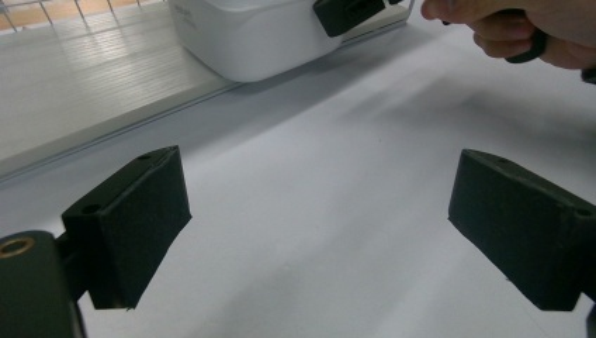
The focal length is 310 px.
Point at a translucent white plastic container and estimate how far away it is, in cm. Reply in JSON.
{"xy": [253, 38], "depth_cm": 19.2}
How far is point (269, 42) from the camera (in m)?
0.199
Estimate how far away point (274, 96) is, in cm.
23.9
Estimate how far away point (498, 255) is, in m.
0.082
